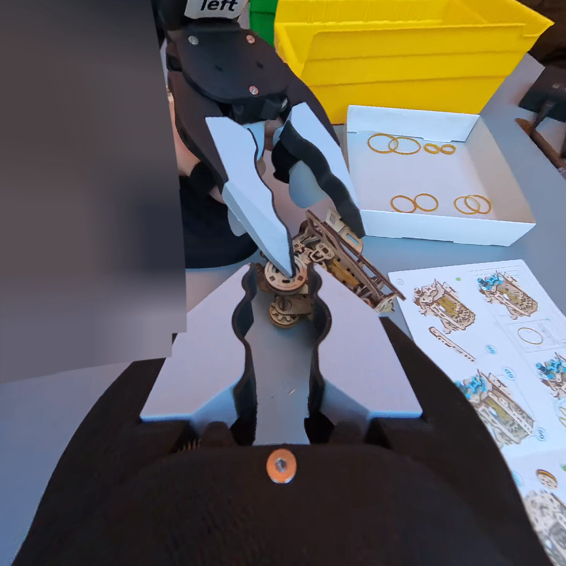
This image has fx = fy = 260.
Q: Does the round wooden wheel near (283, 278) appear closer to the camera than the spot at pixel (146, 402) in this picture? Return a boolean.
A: False
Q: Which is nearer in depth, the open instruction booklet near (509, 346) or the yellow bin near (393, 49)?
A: The open instruction booklet.
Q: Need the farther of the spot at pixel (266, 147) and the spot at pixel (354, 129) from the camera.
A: The spot at pixel (354, 129).
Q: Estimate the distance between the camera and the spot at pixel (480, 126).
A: 32.2 cm.
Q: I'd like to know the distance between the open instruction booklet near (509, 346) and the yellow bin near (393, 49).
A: 33.4 cm.
